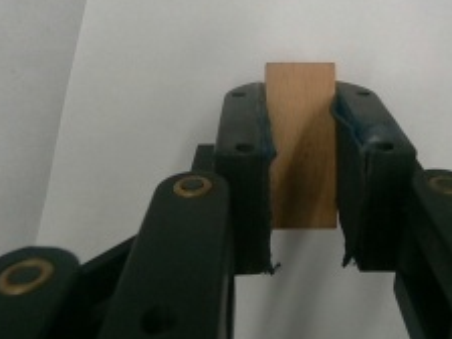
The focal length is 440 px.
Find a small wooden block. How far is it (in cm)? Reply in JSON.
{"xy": [299, 83], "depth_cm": 10.0}
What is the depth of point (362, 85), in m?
0.116
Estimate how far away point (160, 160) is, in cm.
11.4
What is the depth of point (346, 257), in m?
0.094
